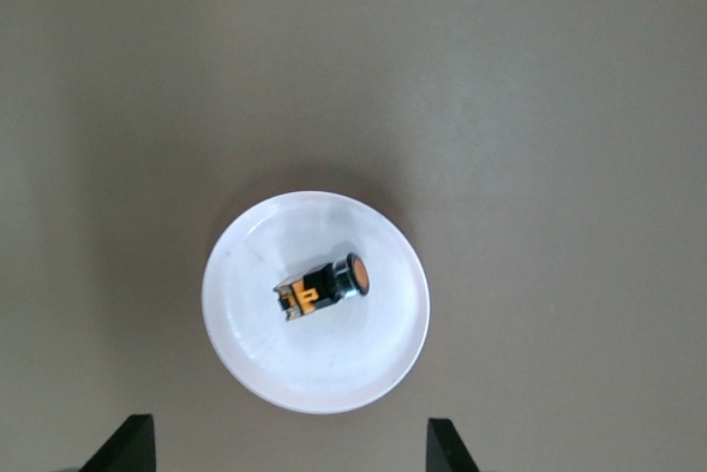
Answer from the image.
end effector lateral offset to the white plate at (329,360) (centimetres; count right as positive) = +1.6
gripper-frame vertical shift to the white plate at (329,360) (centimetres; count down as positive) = +5.3
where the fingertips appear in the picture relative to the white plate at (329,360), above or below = below
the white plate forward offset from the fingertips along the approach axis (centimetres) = 22.9
